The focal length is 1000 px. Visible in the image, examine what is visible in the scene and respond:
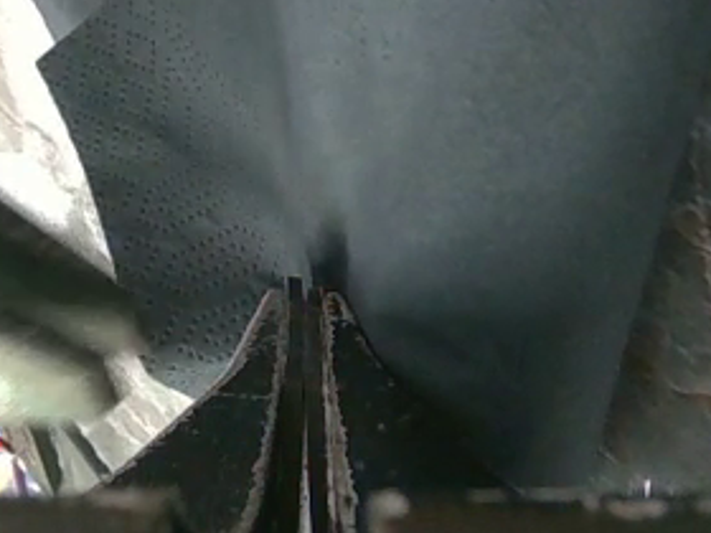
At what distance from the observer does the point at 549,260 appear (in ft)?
0.34

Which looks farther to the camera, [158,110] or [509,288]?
[158,110]

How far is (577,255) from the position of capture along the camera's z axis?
0.10 m

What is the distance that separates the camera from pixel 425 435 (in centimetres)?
9.3

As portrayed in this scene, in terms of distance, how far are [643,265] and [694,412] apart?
0.057ft

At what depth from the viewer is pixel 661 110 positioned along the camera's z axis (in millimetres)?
84

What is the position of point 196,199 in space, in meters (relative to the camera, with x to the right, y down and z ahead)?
(-0.026, -0.011, 0.159)

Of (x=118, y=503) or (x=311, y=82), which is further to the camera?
(x=311, y=82)

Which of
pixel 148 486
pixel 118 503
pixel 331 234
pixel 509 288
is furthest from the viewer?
pixel 331 234

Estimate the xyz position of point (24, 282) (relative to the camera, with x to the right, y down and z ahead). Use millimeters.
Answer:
(-43, 2, 129)

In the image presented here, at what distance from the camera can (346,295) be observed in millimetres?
139

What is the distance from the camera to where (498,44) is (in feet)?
0.31

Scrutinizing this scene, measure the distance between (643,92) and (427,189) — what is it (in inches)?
1.30

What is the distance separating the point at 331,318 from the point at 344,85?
0.03 m

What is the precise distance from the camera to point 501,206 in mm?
104

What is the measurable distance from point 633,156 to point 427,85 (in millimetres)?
26

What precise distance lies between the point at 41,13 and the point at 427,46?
4.82 inches

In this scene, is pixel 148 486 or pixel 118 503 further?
pixel 148 486

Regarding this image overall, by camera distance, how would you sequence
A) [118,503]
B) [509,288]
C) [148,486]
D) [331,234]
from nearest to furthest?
[118,503] → [148,486] → [509,288] → [331,234]

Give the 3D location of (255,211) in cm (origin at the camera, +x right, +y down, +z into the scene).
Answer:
(-1.5, -0.9, 15.3)

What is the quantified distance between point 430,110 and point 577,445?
41 millimetres

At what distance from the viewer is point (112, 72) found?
16.0 cm

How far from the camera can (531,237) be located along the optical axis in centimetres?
10.3
